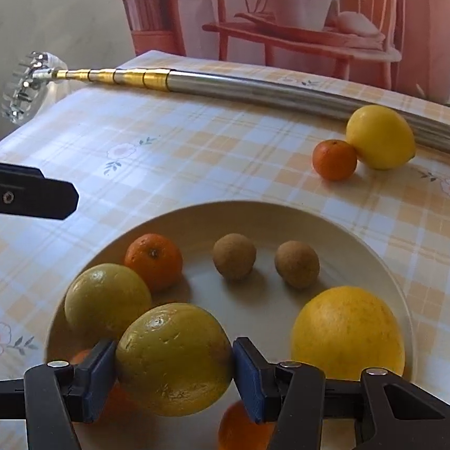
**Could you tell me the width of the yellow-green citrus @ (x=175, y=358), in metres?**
0.037 m, roughly.

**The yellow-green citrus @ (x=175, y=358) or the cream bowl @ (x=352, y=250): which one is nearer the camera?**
The yellow-green citrus is nearer the lens.

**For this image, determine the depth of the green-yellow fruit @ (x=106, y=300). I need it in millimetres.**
I'd say 202 mm.

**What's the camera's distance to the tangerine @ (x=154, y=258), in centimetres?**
The depth is 23.6 cm.

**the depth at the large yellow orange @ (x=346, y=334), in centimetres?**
Estimated at 15.3 cm.

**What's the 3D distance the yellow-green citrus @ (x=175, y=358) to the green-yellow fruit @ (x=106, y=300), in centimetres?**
It comes to 9.0 cm.

